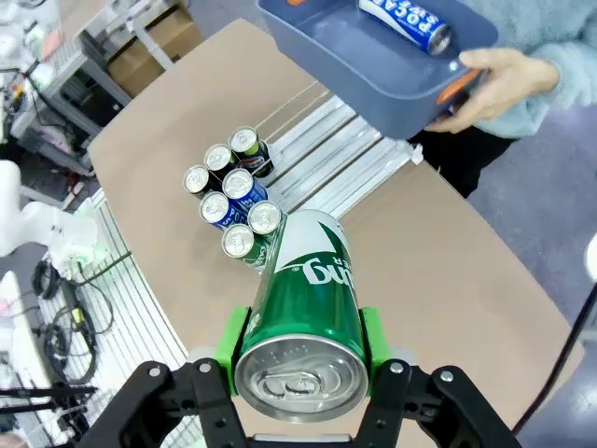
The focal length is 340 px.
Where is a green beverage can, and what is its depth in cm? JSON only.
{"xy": [301, 369], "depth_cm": 10.8}
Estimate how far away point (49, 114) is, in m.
1.751
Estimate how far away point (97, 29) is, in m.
2.252
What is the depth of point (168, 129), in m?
0.771
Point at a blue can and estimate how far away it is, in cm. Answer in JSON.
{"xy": [241, 187], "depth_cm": 51.7}
